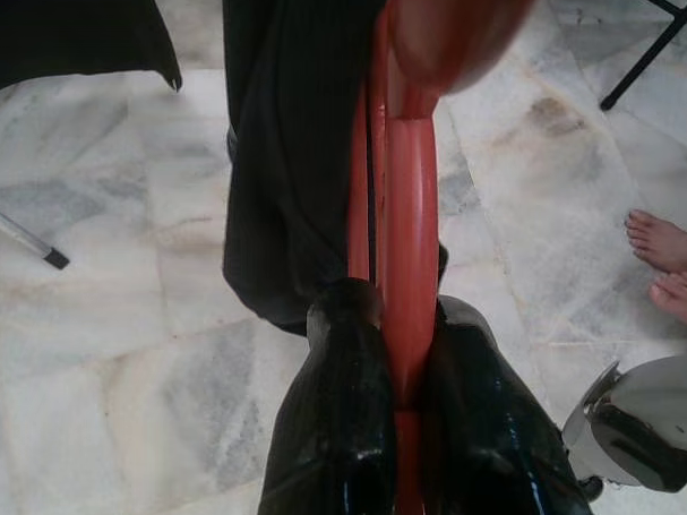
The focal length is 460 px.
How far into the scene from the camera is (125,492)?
70.4cm

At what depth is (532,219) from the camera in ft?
2.852

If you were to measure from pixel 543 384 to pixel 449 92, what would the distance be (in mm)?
807

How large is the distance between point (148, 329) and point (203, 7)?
0.714m

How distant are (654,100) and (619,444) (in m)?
0.909

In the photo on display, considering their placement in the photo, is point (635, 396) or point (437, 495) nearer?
point (437, 495)

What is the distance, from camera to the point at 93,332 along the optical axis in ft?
2.550

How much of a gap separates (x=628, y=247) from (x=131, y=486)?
0.952m

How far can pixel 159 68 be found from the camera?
0.831m

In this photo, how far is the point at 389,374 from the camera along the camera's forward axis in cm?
7.0

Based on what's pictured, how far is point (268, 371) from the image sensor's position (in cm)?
76.6

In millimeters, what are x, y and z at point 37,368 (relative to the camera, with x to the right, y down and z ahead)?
(-499, 181, 756)

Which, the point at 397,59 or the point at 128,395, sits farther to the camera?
the point at 128,395

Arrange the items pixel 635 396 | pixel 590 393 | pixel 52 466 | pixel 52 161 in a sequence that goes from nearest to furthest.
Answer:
pixel 635 396
pixel 590 393
pixel 52 466
pixel 52 161

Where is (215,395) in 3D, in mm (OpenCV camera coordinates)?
(-209, 225, 752)

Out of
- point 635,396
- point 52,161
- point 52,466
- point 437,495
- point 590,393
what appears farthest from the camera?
point 52,161

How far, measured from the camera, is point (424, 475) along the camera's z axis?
0.228ft

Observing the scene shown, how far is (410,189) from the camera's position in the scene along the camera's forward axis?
0.241 ft

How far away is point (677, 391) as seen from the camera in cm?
28.6

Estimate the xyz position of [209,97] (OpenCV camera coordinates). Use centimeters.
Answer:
(-27.1, -32.2, 93.4)

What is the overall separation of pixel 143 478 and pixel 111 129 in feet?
2.100

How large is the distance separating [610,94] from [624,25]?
0.620ft

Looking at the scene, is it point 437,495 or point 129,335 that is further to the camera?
point 129,335
